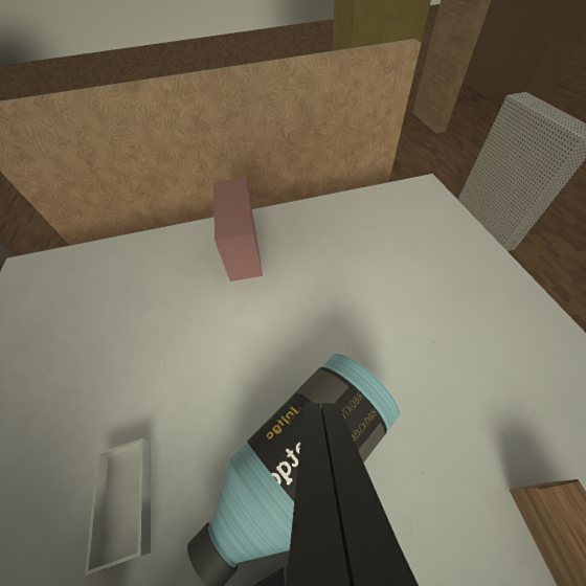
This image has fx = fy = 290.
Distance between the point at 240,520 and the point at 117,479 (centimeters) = 12.4
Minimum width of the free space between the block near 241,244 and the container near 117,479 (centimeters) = 17.2
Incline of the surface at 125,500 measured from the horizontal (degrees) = 0
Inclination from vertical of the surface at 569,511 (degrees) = 90
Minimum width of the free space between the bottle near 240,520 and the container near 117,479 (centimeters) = 4.0
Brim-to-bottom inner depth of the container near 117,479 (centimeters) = 1.2
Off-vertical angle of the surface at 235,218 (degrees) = 90
